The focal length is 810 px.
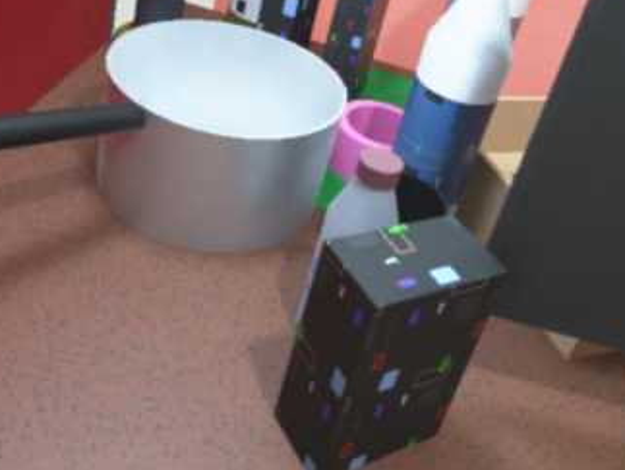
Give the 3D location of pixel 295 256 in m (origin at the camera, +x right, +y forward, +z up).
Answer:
(-0.013, 0.698, -0.017)

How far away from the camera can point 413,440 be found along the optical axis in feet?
1.84

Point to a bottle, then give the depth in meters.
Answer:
[463, 70], 0.639 meters

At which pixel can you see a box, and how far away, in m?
(384, 343), 0.464 m

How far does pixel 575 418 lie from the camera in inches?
24.29

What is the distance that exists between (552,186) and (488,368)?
19.9 centimetres

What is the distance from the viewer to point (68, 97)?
2.674 ft

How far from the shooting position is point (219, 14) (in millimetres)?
1049

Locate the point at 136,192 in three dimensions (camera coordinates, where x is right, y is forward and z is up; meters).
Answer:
(-0.137, 0.658, 0.035)

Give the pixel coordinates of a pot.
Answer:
[178, 161]

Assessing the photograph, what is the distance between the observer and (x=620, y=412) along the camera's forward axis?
2.070ft

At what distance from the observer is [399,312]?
0.45m

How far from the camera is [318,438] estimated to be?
20.28 inches

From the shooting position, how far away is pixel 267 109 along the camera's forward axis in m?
0.80
